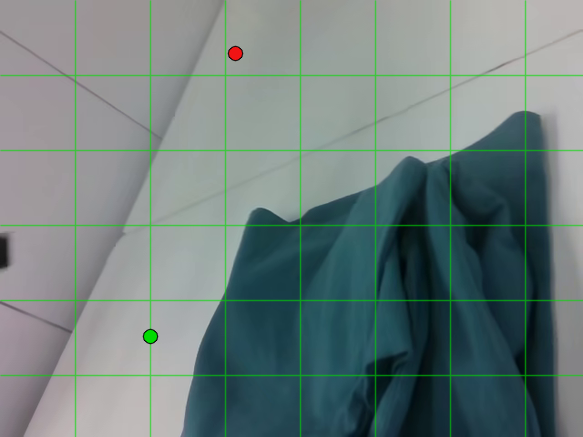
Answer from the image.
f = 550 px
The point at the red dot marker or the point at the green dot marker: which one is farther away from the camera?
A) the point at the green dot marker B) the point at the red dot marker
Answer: B
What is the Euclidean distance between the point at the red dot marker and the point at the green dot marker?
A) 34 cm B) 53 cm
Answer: B
